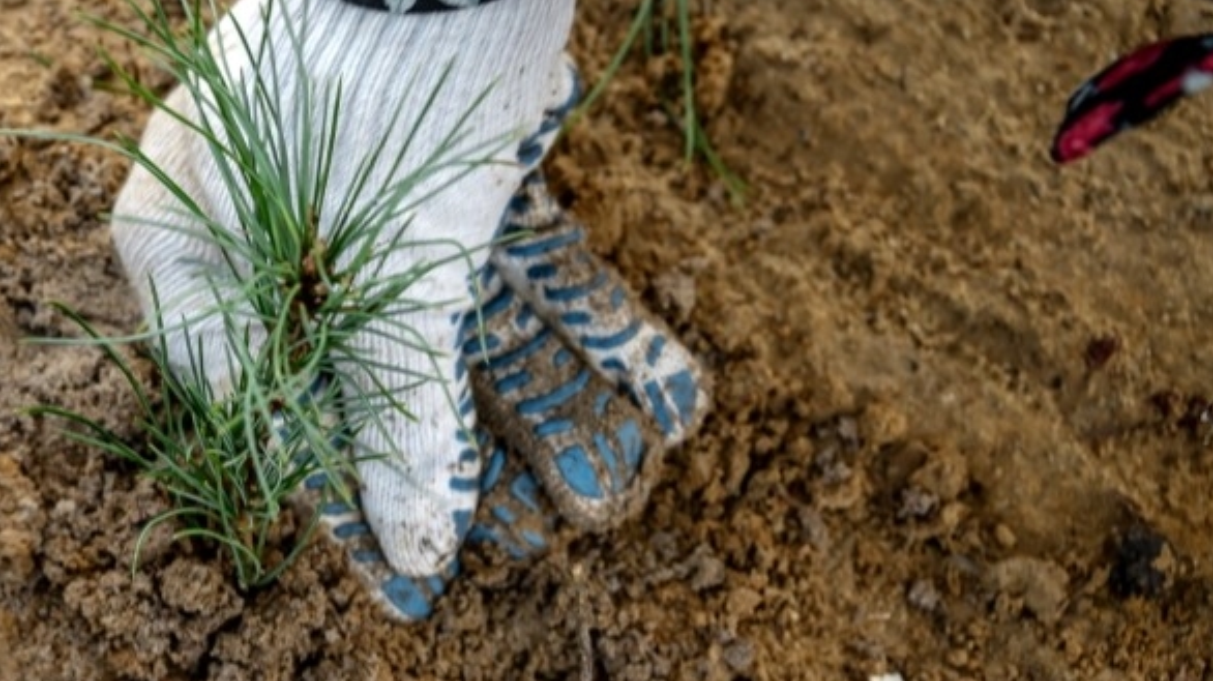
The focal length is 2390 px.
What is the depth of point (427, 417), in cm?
72.2
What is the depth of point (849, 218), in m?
0.85
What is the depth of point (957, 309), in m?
0.83
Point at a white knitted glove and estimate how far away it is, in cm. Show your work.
Location: (452, 214)
Opposite edges: (377, 15), (386, 557)
Size in pixels = sqrt((386 - 377)^2 + (557 - 15)^2) = 542 px
True size: about 15.5 cm
Distance = focal length * true size / size in pixels = 2390 * 15.5 / 542 = 68.3 cm
